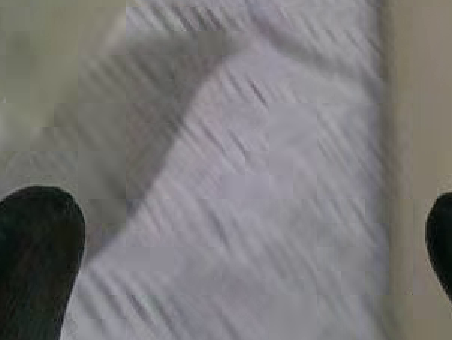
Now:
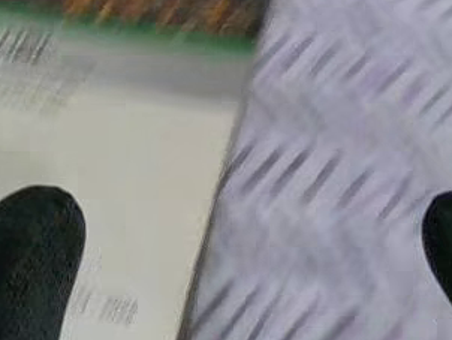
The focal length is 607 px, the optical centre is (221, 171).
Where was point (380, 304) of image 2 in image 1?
out of view
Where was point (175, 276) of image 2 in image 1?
out of view
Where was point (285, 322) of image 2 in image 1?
out of view
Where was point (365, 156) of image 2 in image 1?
[203, 338]
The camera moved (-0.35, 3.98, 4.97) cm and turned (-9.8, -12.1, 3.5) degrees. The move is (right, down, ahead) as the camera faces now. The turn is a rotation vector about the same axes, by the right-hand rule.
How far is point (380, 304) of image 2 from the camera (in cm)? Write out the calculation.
Match in image 1: out of view, so can't triangulate
Estimated depth ~ 26.4 cm
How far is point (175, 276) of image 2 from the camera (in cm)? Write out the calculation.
Match in image 1: out of view, so can't triangulate
Estimated depth ~ 27.1 cm
